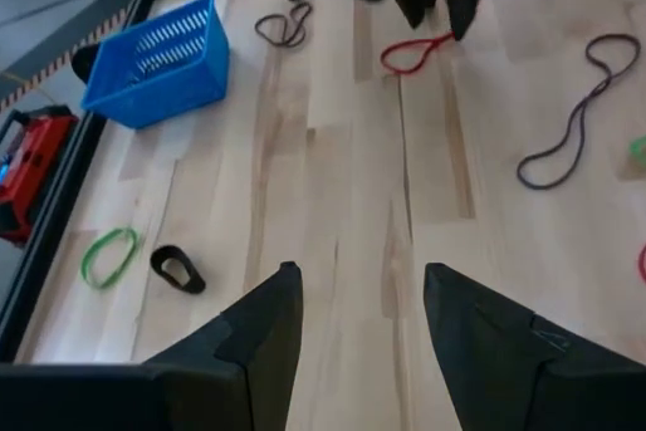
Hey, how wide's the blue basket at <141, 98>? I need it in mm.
About 161 millimetres.

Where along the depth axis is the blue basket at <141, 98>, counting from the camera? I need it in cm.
Around 41.4 centimetres.

